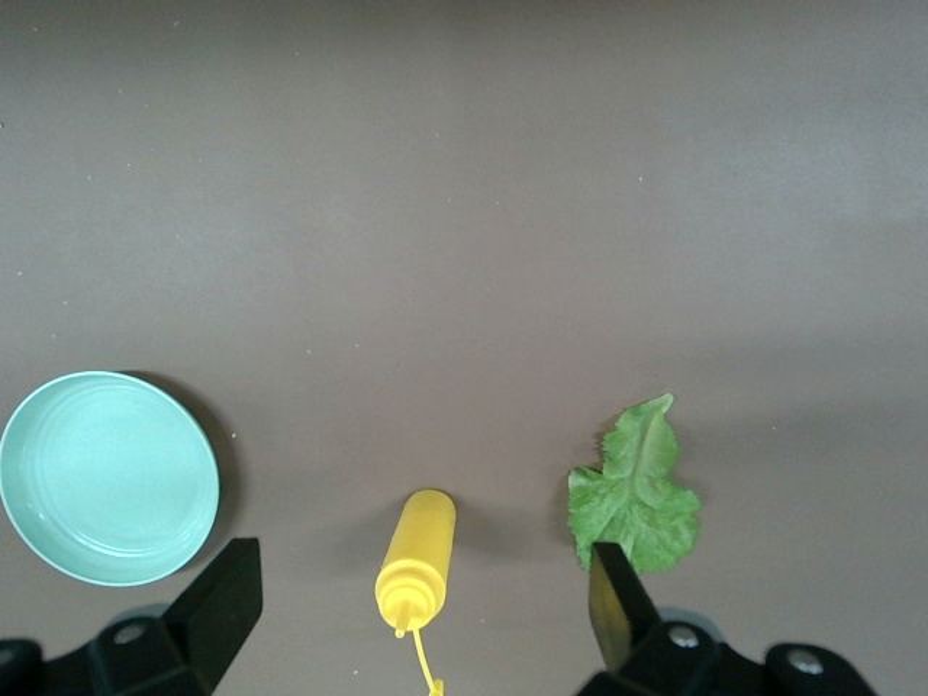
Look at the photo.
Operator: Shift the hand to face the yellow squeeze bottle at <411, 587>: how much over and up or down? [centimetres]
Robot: 2.4 cm to the left; 11.6 cm down
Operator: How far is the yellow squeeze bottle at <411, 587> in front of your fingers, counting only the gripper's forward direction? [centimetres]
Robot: 18.5 cm
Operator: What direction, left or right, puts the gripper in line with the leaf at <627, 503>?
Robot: right
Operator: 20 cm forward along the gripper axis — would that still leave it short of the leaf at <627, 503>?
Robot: yep
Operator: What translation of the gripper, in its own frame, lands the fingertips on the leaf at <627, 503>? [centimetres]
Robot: 15.2 cm to the right; 11.1 cm down; 31.1 cm forward
